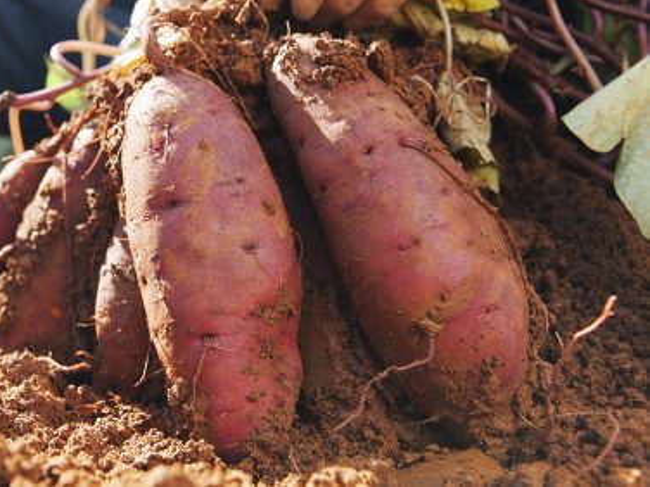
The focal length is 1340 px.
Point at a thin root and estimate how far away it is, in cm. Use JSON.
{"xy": [381, 379], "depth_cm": 62.2}
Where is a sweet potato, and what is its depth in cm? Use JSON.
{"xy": [211, 258], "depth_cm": 61.0}
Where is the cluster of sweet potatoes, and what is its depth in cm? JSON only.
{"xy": [239, 247], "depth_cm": 61.2}
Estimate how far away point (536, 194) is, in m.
0.76
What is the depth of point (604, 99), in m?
0.72
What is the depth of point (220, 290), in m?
0.61
